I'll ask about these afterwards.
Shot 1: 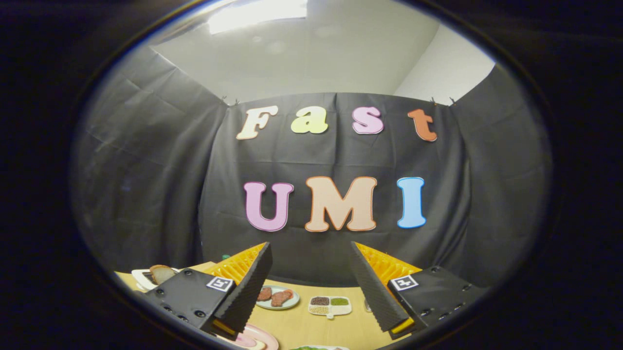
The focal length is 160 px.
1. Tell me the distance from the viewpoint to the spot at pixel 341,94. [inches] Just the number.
36
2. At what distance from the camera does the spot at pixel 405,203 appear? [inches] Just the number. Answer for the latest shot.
27
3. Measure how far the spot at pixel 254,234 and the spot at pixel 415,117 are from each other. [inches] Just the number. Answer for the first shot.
49
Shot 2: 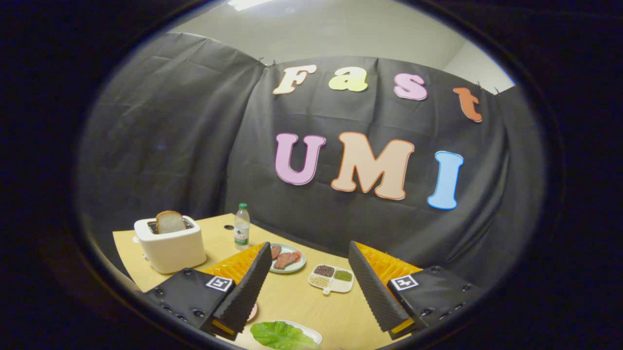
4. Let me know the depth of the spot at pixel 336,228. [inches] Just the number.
28
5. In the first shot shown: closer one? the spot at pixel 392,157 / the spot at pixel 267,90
spot at pixel 392,157
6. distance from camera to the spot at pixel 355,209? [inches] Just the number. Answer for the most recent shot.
27
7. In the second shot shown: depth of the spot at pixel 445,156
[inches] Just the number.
20
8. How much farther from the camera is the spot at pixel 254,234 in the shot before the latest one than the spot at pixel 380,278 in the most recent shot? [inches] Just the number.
28
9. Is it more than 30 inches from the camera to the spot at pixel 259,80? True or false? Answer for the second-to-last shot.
true
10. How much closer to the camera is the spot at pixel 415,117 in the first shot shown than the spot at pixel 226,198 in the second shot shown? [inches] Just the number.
9
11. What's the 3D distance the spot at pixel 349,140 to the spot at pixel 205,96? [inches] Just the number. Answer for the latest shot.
38
